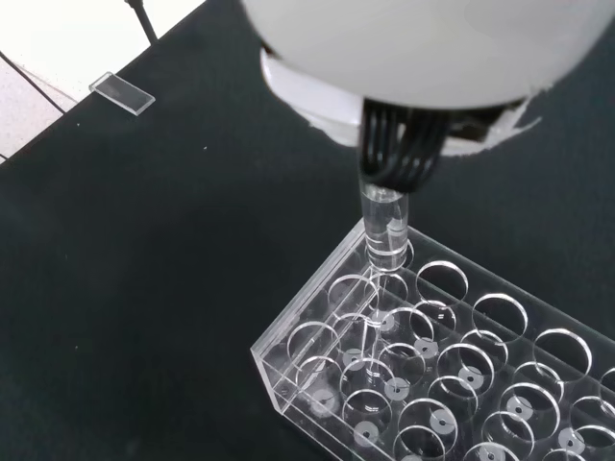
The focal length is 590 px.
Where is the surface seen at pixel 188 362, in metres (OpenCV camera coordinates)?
(-0.059, 0.064, 0.287)

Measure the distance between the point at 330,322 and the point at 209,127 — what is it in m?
0.17

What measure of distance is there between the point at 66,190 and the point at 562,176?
0.29 meters

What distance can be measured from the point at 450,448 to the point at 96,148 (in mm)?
267

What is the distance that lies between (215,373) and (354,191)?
12.8 centimetres

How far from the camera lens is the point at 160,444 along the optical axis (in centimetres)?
26.6

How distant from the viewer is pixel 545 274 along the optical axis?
0.989ft

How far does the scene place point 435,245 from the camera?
0.784 feet

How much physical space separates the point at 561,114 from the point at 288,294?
0.20m

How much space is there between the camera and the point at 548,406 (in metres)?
0.26

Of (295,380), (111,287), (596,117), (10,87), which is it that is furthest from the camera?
(10,87)

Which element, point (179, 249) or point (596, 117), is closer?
point (179, 249)

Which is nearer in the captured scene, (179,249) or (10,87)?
(179,249)

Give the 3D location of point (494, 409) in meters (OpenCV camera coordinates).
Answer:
(0.081, 0.079, 0.262)

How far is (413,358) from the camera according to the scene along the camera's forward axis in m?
0.28

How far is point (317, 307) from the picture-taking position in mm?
231

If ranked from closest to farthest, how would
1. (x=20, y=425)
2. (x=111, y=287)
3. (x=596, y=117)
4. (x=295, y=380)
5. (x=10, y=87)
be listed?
1. (x=295, y=380)
2. (x=20, y=425)
3. (x=111, y=287)
4. (x=596, y=117)
5. (x=10, y=87)

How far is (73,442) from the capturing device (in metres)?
0.27

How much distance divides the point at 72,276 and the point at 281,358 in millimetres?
151

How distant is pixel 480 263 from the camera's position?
1.005 feet

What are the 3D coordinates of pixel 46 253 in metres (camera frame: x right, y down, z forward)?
(-0.146, 0.012, 0.328)

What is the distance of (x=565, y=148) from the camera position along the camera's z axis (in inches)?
13.58
